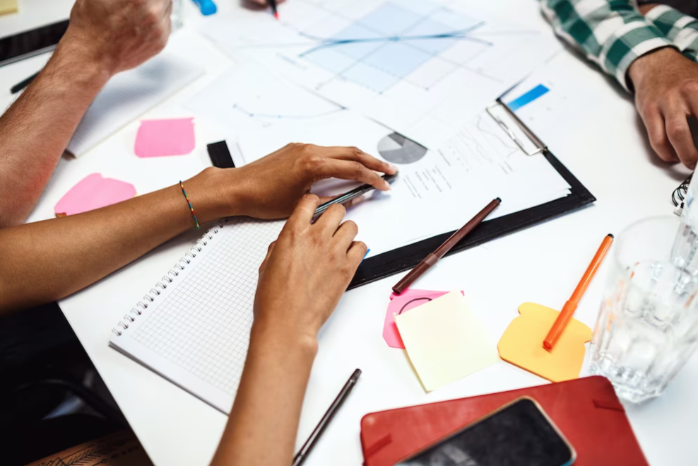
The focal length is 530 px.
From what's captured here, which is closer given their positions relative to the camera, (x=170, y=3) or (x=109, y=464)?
(x=109, y=464)

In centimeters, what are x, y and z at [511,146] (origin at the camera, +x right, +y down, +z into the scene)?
(29, -15, 94)

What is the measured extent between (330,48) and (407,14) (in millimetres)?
218

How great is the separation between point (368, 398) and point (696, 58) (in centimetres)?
88

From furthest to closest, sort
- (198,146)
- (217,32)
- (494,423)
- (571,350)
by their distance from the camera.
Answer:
(217,32), (198,146), (571,350), (494,423)

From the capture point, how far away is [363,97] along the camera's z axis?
3.44 ft

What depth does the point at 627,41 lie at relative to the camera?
40.3 inches

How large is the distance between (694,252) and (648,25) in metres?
0.57

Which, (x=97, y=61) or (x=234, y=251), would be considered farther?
(x=97, y=61)

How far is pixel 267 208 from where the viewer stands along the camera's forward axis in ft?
2.72

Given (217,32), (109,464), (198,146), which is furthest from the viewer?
(217,32)

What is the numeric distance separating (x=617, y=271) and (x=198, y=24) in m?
1.09

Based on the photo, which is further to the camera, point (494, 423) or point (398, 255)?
point (398, 255)

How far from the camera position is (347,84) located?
108 centimetres

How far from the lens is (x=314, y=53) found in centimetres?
116

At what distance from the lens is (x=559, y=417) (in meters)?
0.60

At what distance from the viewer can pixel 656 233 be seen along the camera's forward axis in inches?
27.5

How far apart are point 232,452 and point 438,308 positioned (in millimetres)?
321

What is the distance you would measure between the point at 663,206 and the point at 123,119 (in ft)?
3.21

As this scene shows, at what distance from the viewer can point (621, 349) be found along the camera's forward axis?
0.64 m

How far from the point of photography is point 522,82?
1060mm

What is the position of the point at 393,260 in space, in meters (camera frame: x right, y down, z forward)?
(0.06, 0.04, 0.78)

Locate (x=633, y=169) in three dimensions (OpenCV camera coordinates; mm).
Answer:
(482, -108, 902)
